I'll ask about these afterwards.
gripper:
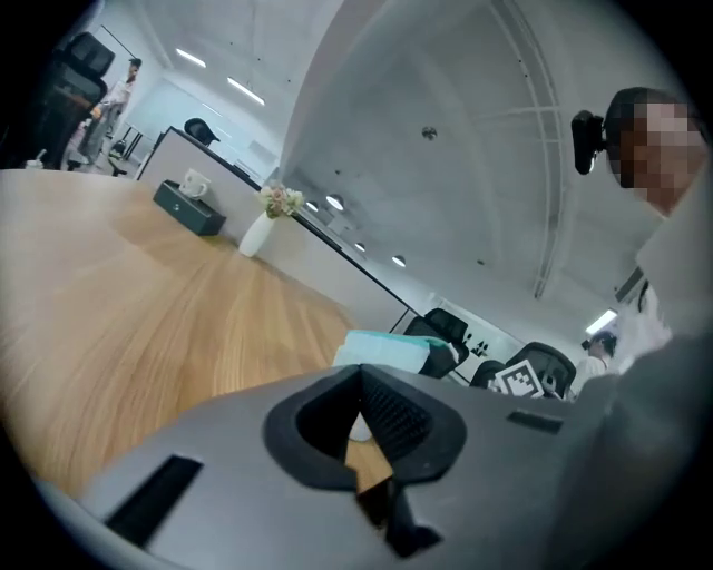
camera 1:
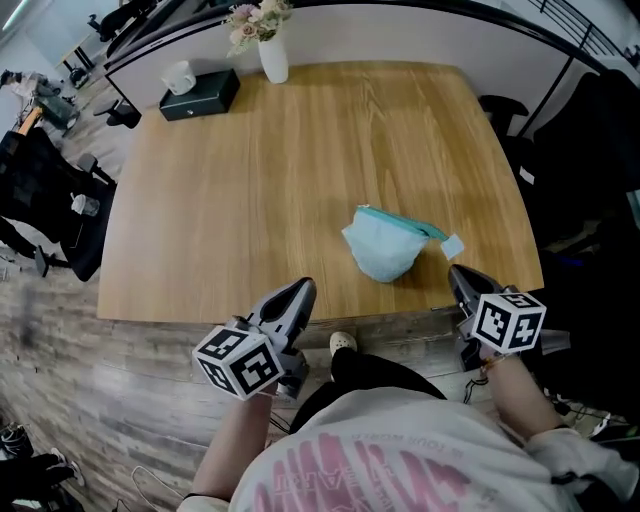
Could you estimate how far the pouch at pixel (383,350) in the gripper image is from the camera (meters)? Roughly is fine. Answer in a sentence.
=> The camera is separated from the pouch at pixel (383,350) in the gripper image by 0.2 m.
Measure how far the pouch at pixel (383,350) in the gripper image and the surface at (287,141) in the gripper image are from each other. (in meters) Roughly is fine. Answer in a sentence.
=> The straight-line distance between the pouch at pixel (383,350) in the gripper image and the surface at (287,141) in the gripper image is 3.6 m.
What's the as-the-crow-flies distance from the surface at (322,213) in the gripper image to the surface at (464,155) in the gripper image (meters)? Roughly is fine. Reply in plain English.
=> Straight-line distance, the surface at (322,213) in the gripper image to the surface at (464,155) in the gripper image: 5.6 m.
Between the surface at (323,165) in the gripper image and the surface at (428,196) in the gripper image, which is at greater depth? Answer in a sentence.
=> From the camera's viewpoint, the farther of the surface at (323,165) in the gripper image and the surface at (428,196) in the gripper image is the surface at (323,165) in the gripper image.
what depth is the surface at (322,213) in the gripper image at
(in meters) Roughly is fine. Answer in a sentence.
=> From where the picture was taken, the surface at (322,213) in the gripper image is about 6.6 m away.
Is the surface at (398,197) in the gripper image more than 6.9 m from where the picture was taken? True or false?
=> false
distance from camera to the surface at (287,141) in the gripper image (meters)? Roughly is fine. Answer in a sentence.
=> The surface at (287,141) in the gripper image sits 2.4 m from the camera.
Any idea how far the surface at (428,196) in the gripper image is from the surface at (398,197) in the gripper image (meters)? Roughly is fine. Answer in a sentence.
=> The actual distance between the surface at (428,196) in the gripper image and the surface at (398,197) in the gripper image is close to 0.9 m.
